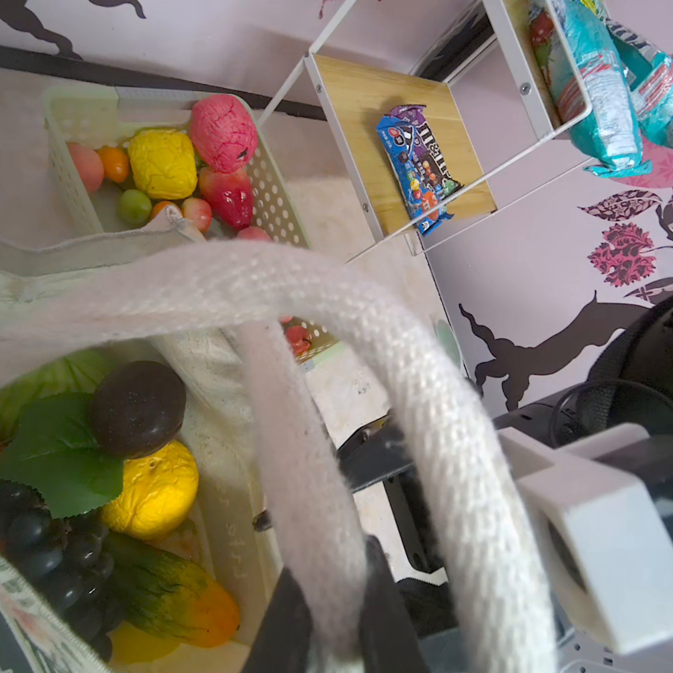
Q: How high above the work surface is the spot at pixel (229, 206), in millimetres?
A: 40
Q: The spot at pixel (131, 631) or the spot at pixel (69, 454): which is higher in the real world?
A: spot at pixel (69, 454)
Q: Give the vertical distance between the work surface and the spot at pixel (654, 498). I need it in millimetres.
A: 385
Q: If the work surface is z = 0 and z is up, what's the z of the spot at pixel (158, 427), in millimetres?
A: 141
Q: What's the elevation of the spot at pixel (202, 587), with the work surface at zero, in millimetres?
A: 104
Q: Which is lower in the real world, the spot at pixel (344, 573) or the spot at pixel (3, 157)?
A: spot at pixel (3, 157)
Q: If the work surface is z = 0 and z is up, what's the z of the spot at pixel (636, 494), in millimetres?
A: 383
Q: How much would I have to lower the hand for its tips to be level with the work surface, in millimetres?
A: 330
